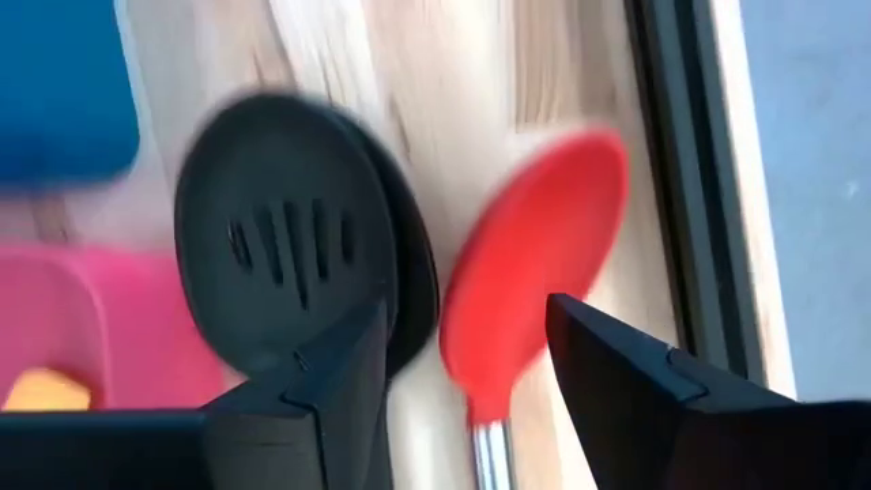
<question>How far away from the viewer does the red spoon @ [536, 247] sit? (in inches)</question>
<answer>The red spoon appears at a camera distance of 5.4 inches.</answer>
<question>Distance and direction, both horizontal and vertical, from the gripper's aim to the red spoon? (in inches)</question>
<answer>In the wrist camera view, aligning the jaws with the red spoon takes a move of 0.9 inches right and 0.2 inches up.</answer>
